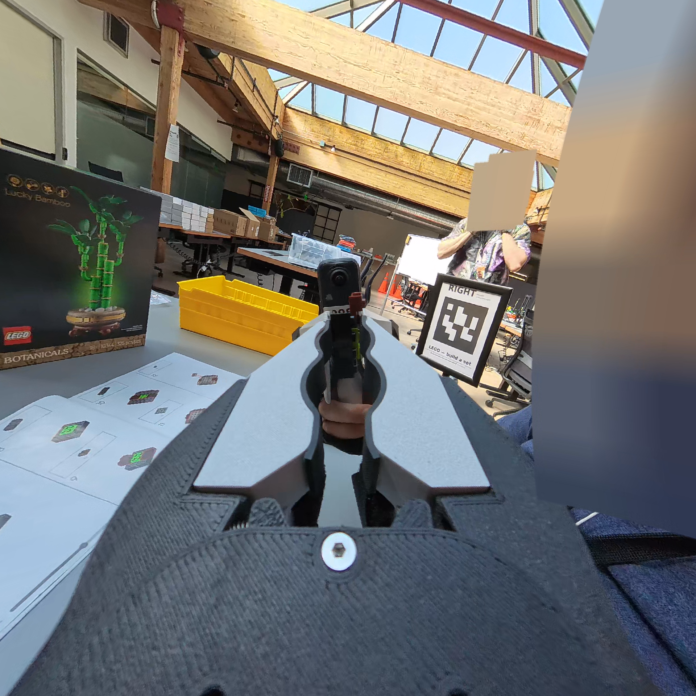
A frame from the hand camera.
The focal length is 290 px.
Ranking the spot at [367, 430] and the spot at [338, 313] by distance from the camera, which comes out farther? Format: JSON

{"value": "spot at [338, 313]"}

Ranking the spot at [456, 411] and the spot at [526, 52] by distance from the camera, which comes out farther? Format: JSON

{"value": "spot at [526, 52]"}

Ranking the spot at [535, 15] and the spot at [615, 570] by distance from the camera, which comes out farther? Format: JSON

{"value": "spot at [535, 15]"}

